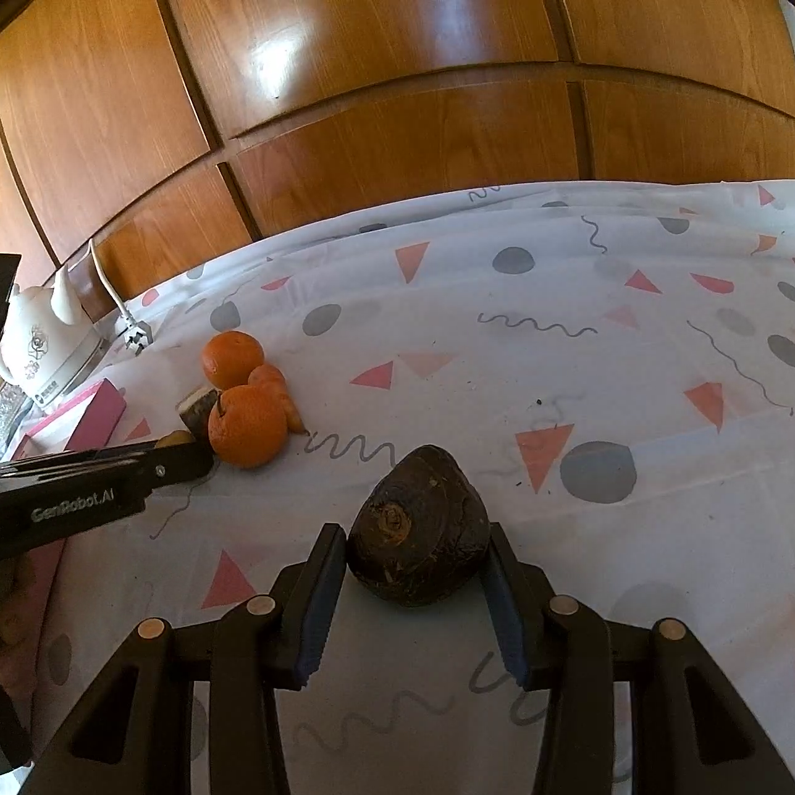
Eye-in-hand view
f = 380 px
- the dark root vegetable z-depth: 102 mm.
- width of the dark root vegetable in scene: 43 mm.
